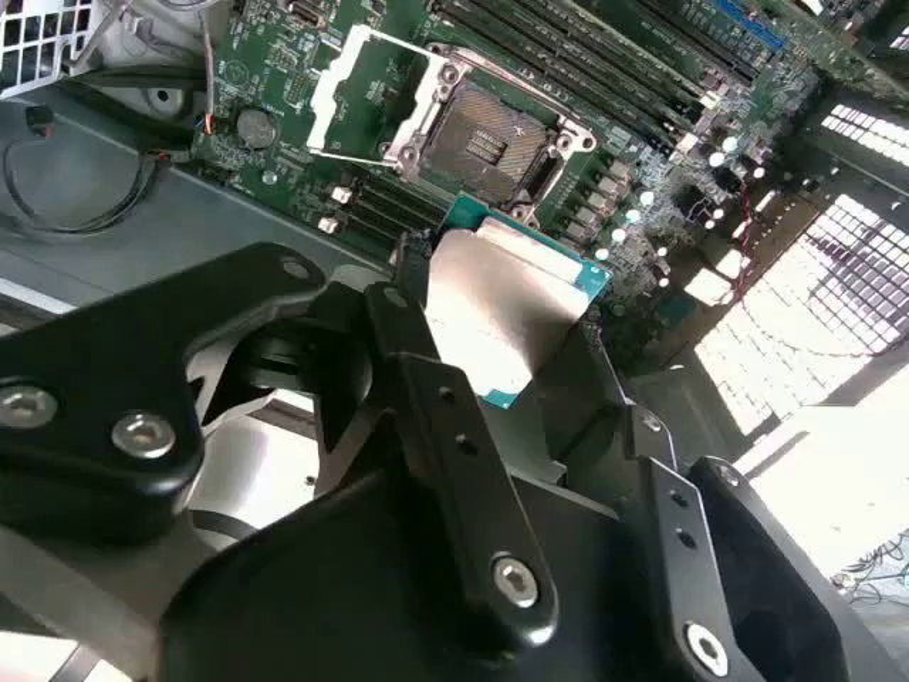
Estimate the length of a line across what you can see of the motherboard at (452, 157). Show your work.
True size ≈ 32.2 cm
Edge pixels: (195, 157), (773, 157)
Size in pixels = 773 − 195 = 578 px
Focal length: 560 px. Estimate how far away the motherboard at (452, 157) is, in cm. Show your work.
Depth = focal length × true size / size in pixels = 560 × 32.2 / 578 = 31.2 cm
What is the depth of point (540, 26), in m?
0.272
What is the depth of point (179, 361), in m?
0.073
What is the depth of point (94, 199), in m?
0.258
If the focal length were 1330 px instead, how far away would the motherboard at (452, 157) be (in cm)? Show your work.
Depth = focal length × true size / size in pixels = 1330 × 32.2 / 578 = 74.1 cm
